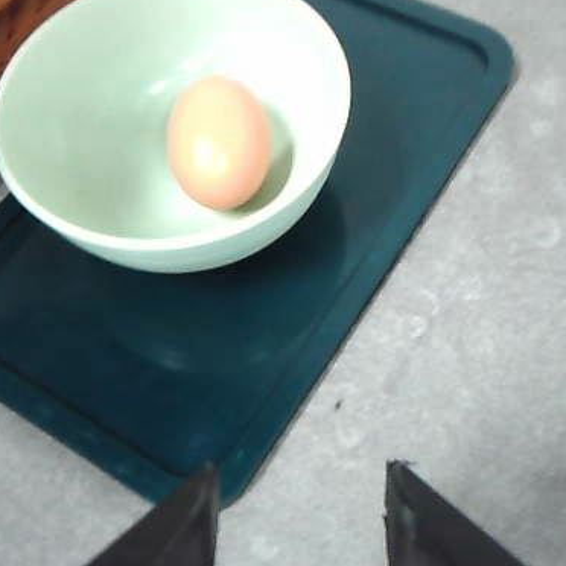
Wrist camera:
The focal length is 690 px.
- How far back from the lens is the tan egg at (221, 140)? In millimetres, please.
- Approximately 277 mm
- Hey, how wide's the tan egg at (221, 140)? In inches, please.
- Approximately 1.7 in
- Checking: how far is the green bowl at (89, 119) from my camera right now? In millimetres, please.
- Approximately 296 mm
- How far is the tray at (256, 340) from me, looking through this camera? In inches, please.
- Approximately 11.0 in
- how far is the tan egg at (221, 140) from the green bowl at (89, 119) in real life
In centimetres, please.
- Approximately 6.3 cm
